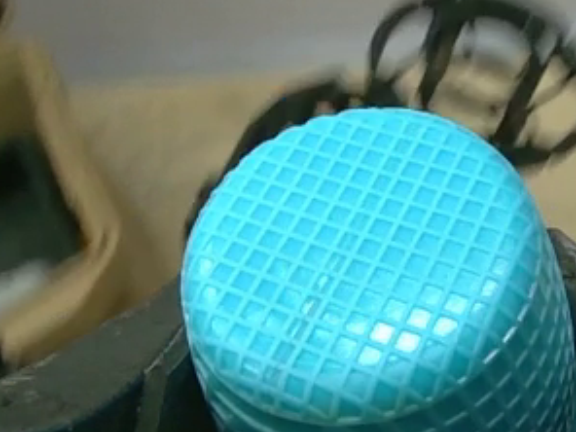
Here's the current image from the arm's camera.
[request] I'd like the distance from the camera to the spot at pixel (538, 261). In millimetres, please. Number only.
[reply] 82
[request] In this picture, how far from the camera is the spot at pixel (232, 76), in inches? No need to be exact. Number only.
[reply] 30
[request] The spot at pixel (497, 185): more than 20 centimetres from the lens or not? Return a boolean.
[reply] false
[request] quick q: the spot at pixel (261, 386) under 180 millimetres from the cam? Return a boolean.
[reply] true
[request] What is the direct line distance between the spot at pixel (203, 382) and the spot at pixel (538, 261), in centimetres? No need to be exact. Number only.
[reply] 4
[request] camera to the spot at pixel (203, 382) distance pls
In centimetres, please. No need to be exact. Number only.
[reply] 9
